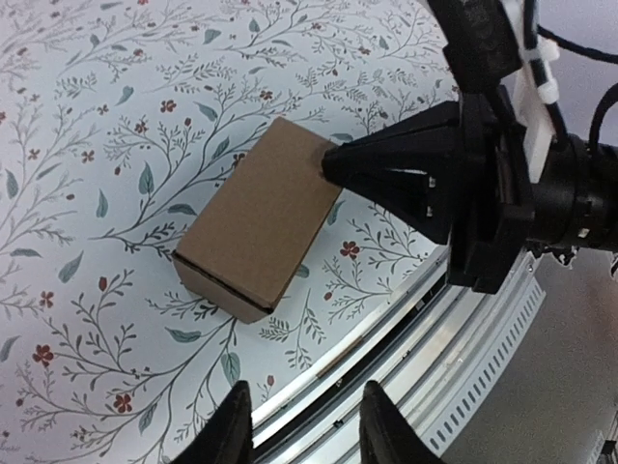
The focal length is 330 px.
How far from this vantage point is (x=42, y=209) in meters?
0.226

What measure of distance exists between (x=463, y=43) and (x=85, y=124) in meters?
0.321

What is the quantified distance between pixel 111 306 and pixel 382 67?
0.427 m

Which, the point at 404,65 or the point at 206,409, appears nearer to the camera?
the point at 206,409

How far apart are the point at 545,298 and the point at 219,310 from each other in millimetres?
423

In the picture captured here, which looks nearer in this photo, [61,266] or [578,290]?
[61,266]

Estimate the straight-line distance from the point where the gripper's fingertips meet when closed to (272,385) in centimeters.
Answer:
17.0

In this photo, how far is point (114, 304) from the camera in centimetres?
22.6

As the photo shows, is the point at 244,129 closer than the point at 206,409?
No

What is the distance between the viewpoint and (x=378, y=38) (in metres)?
0.433

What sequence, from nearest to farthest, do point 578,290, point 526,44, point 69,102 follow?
point 526,44 < point 69,102 < point 578,290

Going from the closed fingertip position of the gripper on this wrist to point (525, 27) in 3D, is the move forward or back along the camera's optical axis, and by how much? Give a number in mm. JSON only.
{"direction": "back", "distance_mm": 17}

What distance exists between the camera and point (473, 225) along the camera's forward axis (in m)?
0.134

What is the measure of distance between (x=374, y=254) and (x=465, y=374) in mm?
166

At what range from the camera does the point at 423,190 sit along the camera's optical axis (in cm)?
18.0

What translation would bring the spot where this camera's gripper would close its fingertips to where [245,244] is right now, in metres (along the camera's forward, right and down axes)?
(0.069, -0.030, -0.044)

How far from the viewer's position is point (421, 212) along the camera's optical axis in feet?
0.567

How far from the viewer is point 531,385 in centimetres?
31.8

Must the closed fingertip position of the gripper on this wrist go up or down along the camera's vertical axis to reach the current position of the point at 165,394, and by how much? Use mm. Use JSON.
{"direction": "down", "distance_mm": 76}

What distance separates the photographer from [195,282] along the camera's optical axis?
0.193 m

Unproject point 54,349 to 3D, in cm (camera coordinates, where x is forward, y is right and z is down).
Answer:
(19.7, -20.0, 9.7)

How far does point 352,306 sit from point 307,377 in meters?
0.074

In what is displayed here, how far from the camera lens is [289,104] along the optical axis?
0.338 metres

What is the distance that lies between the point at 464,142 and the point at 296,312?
19.5 centimetres

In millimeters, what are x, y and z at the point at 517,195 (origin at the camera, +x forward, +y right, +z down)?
(107, 80, -12)

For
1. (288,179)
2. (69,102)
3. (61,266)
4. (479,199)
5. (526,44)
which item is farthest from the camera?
(69,102)

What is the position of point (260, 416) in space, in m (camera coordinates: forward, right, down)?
(0.232, -0.037, 0.150)
